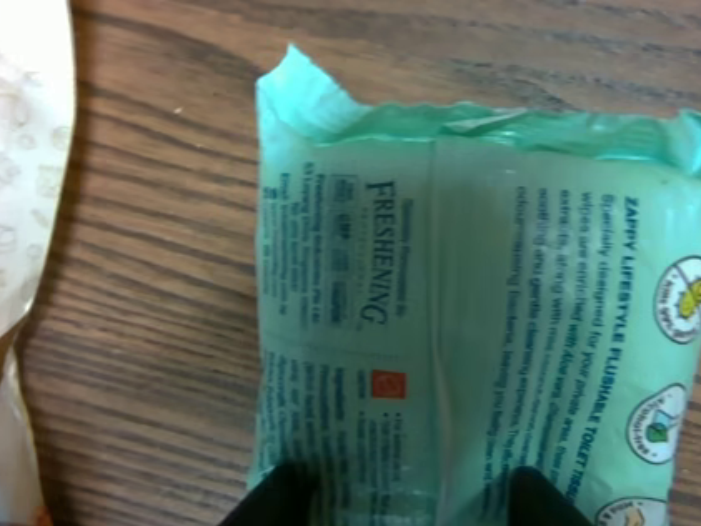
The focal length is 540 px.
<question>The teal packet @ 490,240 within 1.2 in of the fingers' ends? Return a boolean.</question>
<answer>False</answer>
